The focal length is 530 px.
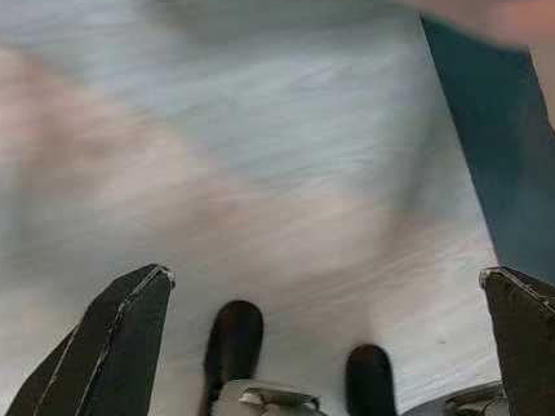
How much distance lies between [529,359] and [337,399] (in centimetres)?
63.9

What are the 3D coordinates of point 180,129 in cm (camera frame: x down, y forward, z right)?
(-10.0, 69.0, -12.5)

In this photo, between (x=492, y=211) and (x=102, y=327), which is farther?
(x=492, y=211)

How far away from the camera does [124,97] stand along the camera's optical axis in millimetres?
685

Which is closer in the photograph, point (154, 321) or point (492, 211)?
point (154, 321)

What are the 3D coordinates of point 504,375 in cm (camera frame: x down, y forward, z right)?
(3.2, 9.8, 4.3)

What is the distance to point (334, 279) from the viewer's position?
0.696m

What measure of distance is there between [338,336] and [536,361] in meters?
0.624

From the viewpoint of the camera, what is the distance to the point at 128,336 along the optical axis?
8.5cm

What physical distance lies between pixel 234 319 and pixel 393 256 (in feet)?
0.775

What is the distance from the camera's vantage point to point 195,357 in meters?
0.652

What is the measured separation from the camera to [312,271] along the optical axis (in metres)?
0.691

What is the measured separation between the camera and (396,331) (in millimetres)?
706

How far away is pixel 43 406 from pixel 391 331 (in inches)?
26.65

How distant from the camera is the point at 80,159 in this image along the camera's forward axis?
2.172 feet

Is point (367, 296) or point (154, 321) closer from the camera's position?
point (154, 321)

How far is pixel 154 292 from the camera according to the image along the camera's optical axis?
0.101 meters

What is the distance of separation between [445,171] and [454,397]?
418 mm

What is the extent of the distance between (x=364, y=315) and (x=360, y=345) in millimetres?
40

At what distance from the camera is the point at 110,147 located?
0.671 m

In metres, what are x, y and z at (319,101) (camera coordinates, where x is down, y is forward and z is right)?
(-0.148, 0.738, 0.059)
